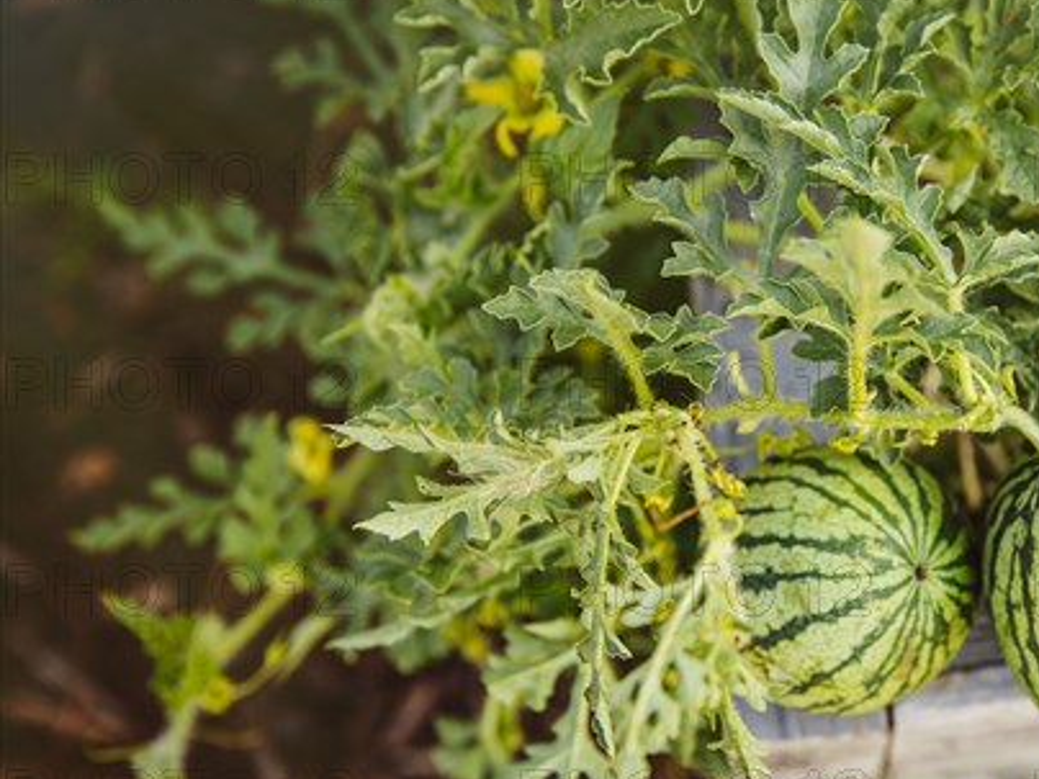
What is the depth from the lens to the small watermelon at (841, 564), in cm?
76.8
